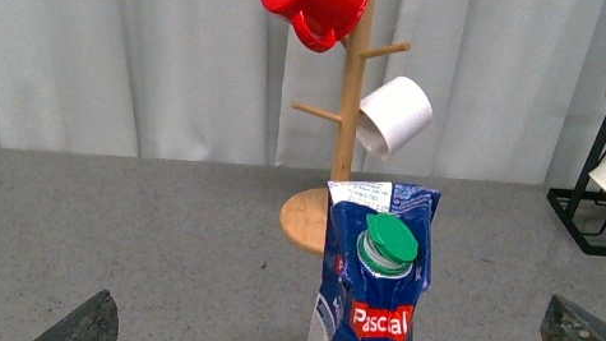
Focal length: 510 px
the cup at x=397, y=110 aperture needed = 85 mm.
